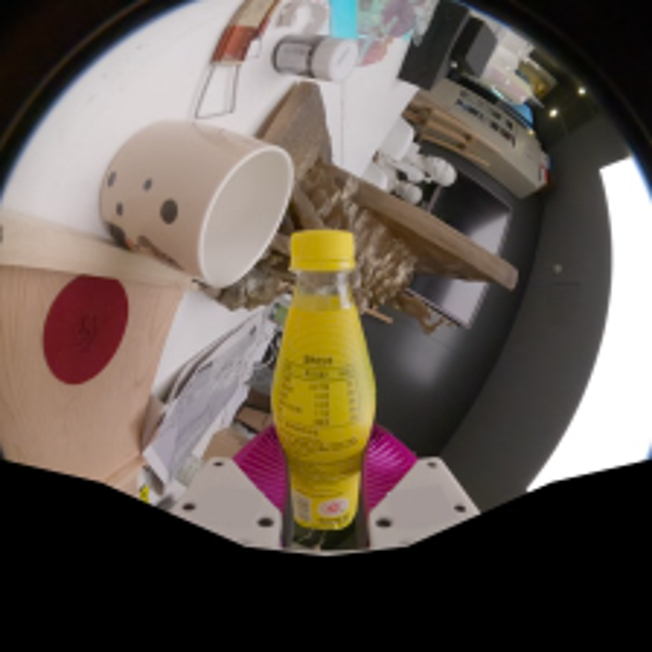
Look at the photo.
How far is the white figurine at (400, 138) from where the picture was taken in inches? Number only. 49.0
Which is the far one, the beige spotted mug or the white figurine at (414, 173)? white figurine
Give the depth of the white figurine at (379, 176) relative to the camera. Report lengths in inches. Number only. 46.0
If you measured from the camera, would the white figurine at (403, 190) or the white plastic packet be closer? white plastic packet
